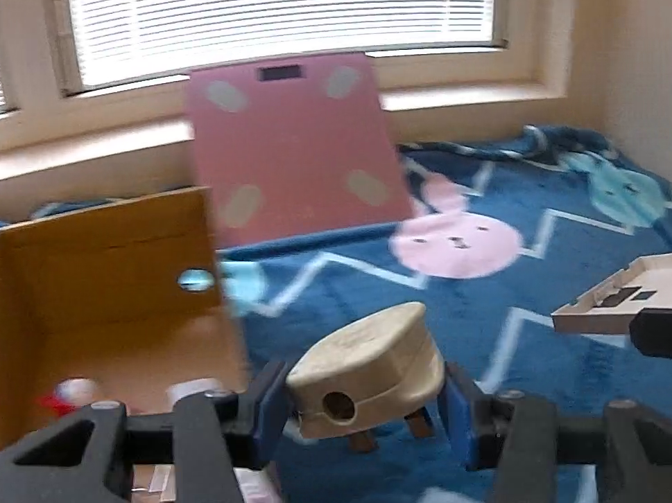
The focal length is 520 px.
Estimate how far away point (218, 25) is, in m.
0.667
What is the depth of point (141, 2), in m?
0.610
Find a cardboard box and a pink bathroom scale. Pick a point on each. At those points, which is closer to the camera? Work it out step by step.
Cardboard box: pixel (70, 296), depth ≈ 44.0 cm
Pink bathroom scale: pixel (294, 152), depth ≈ 63.5 cm
Comparison: 44.0 < 63.5
Closer to the camera: cardboard box
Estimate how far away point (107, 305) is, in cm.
45.8
